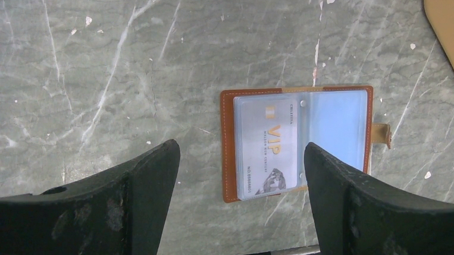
wondering how long the white credit card marked VIP seen at (268, 116) is
(in cm) Just the number. -> 8.6
From where this photo was taken, how far away is the white credit card marked VIP seen at (268, 116), in cm? Just the number. -> 22.8
